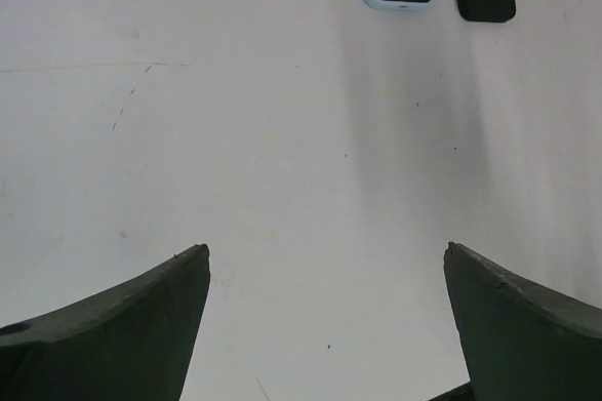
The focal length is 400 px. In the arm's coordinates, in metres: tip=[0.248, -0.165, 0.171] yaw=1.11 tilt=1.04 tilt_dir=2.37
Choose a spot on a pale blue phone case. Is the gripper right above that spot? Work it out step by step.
Pale blue phone case: at (374, 2)
Where the gripper would land: (228, 249)
Gap right in the picture ≈ 0.125 m
Gap up in the picture ≈ 0.219 m
Picture right, in the arm's axes = (cos(yaw), sin(yaw)) = (cos(1.11), sin(1.11)) = (0.445, 0.896)
Picture up, in the arm's axes = (-sin(yaw), cos(yaw)) = (-0.896, 0.445)
Move = gap right × picture right + gap up × picture up = 0.125 × (0.445, 0.896) + 0.219 × (-0.896, 0.445) = (-0.141, 0.209) m
New position = tip + move = (0.248, -0.165) + (-0.141, 0.209) = (0.107, 0.044) m
Distance to move = √((-0.141)² + 0.209²) = 0.252 m
Lined up (within 0.02 m)? 0.252 ≥ 0.02, so no
